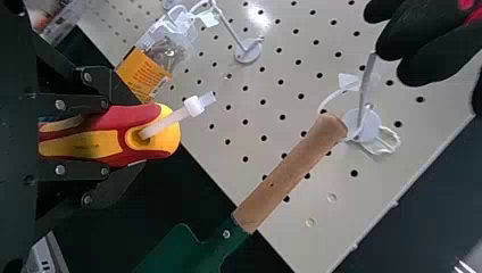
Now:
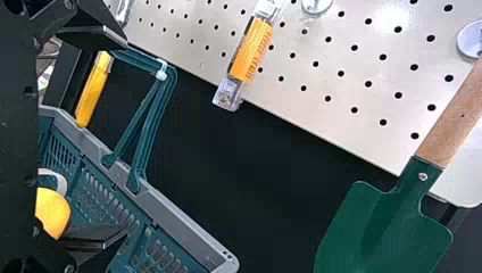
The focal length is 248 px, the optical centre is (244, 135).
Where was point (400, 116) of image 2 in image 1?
hidden
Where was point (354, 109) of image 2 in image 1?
[245, 158]
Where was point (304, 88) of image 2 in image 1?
[212, 126]
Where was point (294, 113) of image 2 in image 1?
[197, 147]
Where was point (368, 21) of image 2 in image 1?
[281, 81]
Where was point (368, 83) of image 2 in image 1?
[264, 137]
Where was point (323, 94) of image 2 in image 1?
[225, 137]
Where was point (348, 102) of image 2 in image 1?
[242, 151]
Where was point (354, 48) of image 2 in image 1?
[262, 102]
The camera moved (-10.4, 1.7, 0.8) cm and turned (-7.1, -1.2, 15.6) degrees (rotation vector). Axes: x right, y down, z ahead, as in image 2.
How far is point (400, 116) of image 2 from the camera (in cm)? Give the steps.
Same point in image 1: hidden, so can't triangulate
Estimated depth ≈ 23.5 cm
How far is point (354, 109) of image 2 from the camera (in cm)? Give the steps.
Same point in image 1: (245, 158)
Lens distortion: small
Without the rotation = (245, 158) rotated by (7.1, 1.2, -15.6) degrees = (252, 126)
Parallax in x = 252 - 354 = -102 px
Pixels from centre = 252 - 244 = 8 px
Depth = (focal length · move right - pixels from centre · move ahead) / parallax = (248 · (-10.4) - 8 · 0.8) / (-102) = (-2579.2 - 6.4) / (-102) = -2585.6 / (-102) = 25.3 cm
